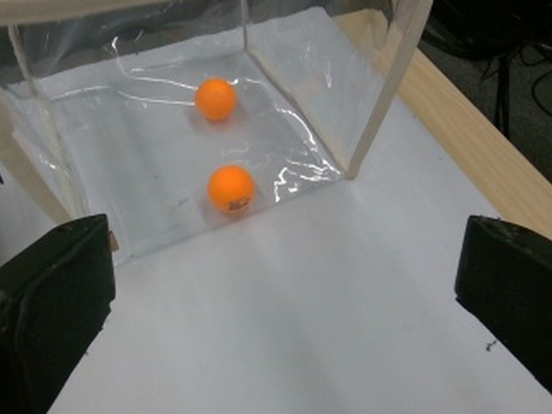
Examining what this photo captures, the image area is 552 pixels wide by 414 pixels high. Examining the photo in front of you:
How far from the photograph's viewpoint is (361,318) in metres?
0.296

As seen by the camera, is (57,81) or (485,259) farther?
(57,81)

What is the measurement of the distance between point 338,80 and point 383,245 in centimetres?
20.4

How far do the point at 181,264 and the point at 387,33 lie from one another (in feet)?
0.747

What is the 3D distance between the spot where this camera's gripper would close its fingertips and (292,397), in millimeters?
196

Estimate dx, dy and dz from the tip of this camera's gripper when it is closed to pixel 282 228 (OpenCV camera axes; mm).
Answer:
(3, 10, 214)

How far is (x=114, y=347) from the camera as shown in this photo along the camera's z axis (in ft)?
0.866

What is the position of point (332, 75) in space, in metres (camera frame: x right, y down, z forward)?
(0.063, -0.150, 0.431)

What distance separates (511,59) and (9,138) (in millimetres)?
1723

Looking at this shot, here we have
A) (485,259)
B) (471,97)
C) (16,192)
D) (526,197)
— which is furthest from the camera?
(471,97)

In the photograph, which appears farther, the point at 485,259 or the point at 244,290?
the point at 244,290

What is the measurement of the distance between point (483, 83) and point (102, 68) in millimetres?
1405

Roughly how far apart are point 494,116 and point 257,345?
1.346 meters

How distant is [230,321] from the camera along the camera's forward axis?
0.283 meters

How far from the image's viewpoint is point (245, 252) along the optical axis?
31.2cm

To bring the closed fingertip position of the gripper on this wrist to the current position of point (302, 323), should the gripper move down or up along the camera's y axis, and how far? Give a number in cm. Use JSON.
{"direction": "down", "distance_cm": 8.1}

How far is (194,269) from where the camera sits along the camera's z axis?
299mm

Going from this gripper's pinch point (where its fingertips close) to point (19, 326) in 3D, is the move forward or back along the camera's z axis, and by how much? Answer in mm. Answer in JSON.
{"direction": "back", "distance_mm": 58}

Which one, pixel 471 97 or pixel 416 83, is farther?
pixel 471 97

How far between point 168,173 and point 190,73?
0.132m

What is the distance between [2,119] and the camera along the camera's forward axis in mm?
149

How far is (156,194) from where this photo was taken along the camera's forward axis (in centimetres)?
32.9

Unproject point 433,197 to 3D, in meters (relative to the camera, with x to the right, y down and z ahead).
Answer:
(0.147, -0.009, 0.360)

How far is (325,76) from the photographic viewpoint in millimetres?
427

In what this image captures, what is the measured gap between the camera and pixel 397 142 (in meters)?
0.389

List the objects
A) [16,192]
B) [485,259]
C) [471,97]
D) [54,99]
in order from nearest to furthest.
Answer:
[485,259] < [16,192] < [54,99] < [471,97]

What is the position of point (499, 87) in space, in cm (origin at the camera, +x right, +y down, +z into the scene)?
(79.6, -42.9, 138.4)
